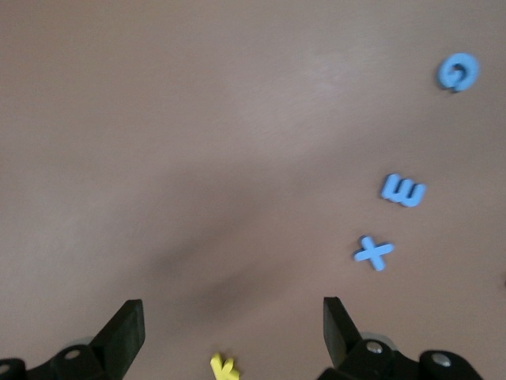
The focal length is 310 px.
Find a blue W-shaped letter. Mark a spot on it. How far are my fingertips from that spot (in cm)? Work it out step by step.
Where the fingertips would meet: pixel (234, 302), depth ≈ 16.4 cm
Blue W-shaped letter: pixel (399, 190), depth ≈ 29.0 cm
Forward = object depth − fingertip depth = 29.0 − 16.4 = 12.6 cm
Right of the fingertips ≈ 14.9 cm
Down from the fingertips ≈ -6.1 cm
Straight-line distance = √(forward² + right² + down²) = √(12.6² + 14.9² + (-6.1)²) = 20.4 cm
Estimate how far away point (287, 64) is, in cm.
27.7
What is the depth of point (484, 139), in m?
0.287
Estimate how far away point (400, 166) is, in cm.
29.1
